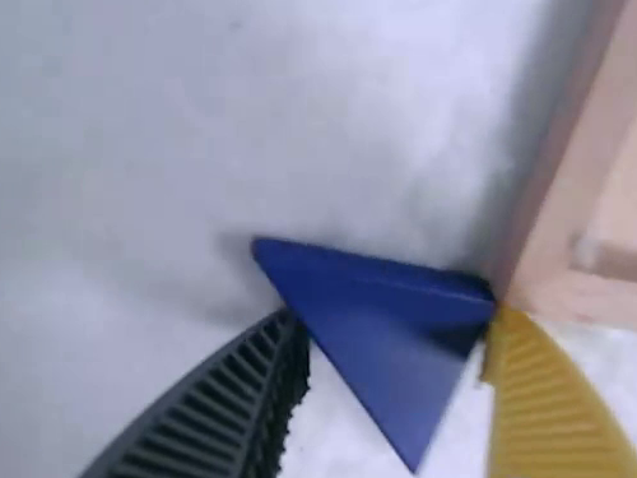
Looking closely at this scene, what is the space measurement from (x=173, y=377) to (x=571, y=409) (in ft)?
0.27

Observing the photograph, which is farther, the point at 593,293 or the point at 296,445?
the point at 296,445

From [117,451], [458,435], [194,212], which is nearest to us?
[117,451]

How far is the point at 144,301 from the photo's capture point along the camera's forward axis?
0.12 meters

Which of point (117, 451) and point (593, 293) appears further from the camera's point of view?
point (593, 293)

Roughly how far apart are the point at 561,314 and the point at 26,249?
0.11m

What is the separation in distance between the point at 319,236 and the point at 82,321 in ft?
0.17

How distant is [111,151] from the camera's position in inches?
4.13

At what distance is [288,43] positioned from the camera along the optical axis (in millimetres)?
95

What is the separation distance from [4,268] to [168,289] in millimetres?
32

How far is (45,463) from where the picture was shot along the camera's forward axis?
0.464 ft

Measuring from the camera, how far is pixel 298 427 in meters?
0.14

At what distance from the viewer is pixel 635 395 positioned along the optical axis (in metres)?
0.13

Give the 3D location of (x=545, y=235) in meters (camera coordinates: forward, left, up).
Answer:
(0.106, -0.043, 0.001)

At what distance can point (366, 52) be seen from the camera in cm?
9.5

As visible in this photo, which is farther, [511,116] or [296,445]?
[296,445]

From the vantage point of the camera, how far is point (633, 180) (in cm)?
10.5

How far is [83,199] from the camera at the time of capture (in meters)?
0.11

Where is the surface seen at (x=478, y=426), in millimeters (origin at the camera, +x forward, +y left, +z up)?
(137, -38, -45)

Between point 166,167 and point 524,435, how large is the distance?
0.250 feet

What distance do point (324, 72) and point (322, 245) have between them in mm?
34

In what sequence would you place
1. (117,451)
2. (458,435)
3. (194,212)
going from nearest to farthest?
(117,451)
(194,212)
(458,435)

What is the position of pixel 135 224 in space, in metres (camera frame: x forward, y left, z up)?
(0.111, 0.035, 0.003)
